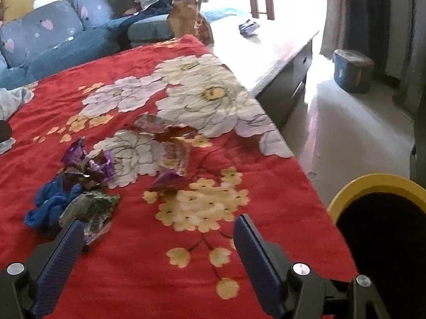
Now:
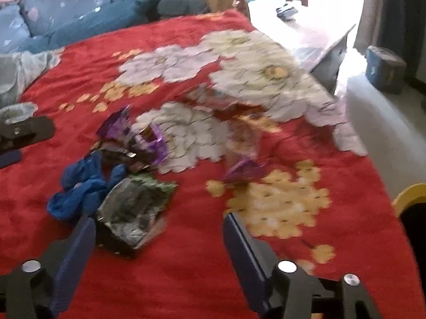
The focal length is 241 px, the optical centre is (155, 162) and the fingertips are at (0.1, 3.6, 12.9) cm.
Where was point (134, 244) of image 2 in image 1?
[86, 242]
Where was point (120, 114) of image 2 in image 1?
[78, 144]
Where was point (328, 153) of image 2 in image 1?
[254, 159]
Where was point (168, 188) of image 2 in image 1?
[113, 199]
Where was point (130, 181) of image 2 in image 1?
[84, 196]
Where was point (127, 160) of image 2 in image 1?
[83, 180]
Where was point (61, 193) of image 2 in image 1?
[35, 209]
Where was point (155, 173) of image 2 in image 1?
[106, 189]
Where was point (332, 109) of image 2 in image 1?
[262, 120]
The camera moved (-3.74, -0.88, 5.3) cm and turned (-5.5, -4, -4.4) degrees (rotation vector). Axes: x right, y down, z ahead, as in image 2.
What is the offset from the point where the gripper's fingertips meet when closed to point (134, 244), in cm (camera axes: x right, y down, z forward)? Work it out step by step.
In image 1: (86, 242)
Lens distortion: too large to triangulate
Depth ~ 15.7 cm
Right of the camera ~ -1.4 cm
Down from the camera ~ 5.6 cm
Offset = (right, down, depth) - fingertips = (-1.4, 5.6, 15.7) - (0.1, 3.6, 12.9) = (-1.5, 2.0, 2.8) cm
Is that point where the fingertips would close? no
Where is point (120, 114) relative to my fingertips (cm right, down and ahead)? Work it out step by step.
In image 1: (78, 144)
Lens distortion: too large to triangulate
Depth ~ 23.3 cm
Right of the camera = (x - centre x) * depth / focal length = (120 - 155) * 23.3 / 241 = -3.4 cm
Down from the camera = (y - centre y) * depth / focal length = (114 - 162) * 23.3 / 241 = -4.6 cm
Offset = (right, down, depth) - fingertips = (-3.4, -4.6, 23.3) - (0.1, 3.6, 12.9) = (-3.5, -8.2, 10.4) cm
Is that point where the fingertips would close? no
